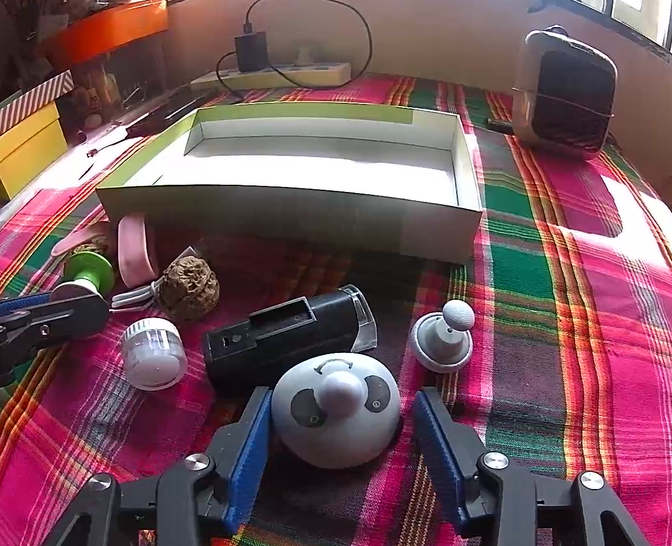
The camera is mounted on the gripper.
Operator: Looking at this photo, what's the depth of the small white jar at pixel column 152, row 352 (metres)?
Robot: about 0.114 m
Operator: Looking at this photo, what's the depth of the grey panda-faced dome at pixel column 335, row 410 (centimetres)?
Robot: about 10.0 cm
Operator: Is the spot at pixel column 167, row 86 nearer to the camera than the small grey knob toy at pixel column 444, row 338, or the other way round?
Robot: the small grey knob toy at pixel column 444, row 338
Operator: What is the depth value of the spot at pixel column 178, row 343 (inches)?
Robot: about 4.9 in
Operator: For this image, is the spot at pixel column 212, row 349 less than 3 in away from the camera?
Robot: no
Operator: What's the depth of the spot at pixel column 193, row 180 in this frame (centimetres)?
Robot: about 24.9 cm
